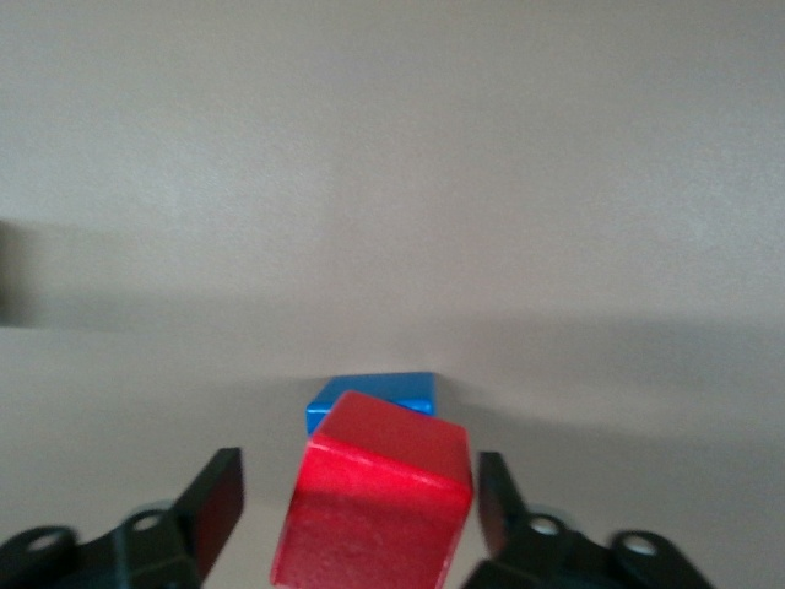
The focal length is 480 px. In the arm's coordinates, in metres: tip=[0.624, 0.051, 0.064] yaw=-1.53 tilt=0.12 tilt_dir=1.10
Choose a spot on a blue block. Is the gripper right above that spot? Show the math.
Blue block: at (407, 389)
Going straight down, the gripper lands at: (364, 469)
Error right in the image: about 0.012 m
Error up in the image: about 0.018 m
Image right, in the arm's axes = (cos(yaw), sin(yaw)) = (cos(-1.53), sin(-1.53)) = (0.041, -0.999)
Image up, in the arm's axes = (-sin(yaw), cos(yaw)) = (0.999, 0.041)
Move = error right * image right + error up * image up = 0.012 * (0.041, -0.999) + 0.018 * (0.999, 0.041) = (0.018, -0.011) m
New position = tip + move = (0.624, 0.051) + (0.018, -0.011) = (0.642, 0.040) m
Length of the move = sqrt(0.018^2 + (-0.011)^2) = 0.021 m
Lined up (within 0.02 m)? 0.021 >= 0.02, so no
